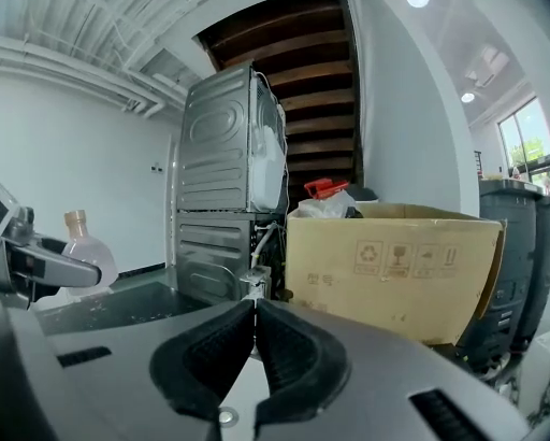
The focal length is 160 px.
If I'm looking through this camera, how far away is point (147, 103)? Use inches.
55.0 inches

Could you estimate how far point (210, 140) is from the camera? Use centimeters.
73.9 centimeters

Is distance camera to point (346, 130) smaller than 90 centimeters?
no

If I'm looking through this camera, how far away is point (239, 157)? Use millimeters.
690 millimeters

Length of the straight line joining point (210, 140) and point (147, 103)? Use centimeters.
176.1 centimeters

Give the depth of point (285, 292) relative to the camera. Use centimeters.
31.6 centimeters

